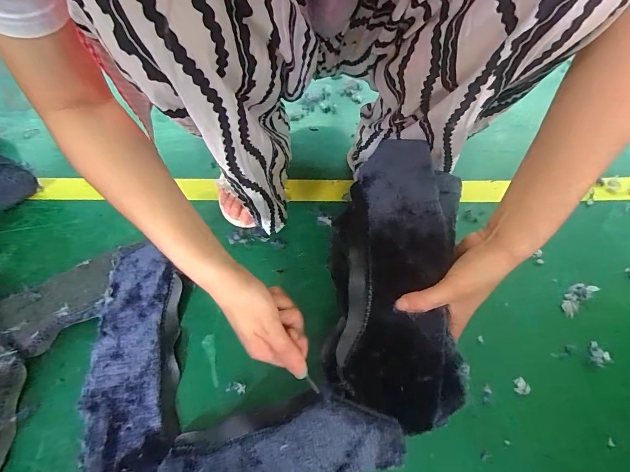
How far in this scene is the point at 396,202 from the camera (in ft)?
1.15

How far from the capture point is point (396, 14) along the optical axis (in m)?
0.25

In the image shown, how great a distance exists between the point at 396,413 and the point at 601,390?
13.03 inches

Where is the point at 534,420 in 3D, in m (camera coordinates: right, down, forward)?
(0.275, 0.232, 0.416)

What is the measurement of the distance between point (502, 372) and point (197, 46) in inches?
19.86

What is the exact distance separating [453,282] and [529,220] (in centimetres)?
8.3

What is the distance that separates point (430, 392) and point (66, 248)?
0.56m

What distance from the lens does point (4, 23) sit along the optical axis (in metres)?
0.23

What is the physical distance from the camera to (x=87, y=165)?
303mm

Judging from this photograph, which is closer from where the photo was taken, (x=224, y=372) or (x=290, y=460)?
(x=290, y=460)

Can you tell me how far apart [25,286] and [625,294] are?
884mm

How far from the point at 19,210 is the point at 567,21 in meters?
0.75

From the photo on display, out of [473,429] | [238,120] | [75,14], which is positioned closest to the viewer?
[75,14]

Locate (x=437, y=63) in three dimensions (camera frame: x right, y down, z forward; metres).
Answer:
(0.096, -0.135, 0.260)

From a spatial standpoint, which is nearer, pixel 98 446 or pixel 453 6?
pixel 453 6

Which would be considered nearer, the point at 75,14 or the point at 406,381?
the point at 75,14

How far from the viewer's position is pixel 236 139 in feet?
0.97

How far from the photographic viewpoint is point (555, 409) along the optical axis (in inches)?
16.59

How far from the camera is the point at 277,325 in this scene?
31.2cm

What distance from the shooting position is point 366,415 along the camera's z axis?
304 mm

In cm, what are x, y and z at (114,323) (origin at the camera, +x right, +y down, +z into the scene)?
(-26.6, 11.6, 44.1)

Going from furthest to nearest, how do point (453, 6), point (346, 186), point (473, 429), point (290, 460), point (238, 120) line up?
point (346, 186)
point (473, 429)
point (290, 460)
point (238, 120)
point (453, 6)

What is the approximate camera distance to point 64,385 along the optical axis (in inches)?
16.53
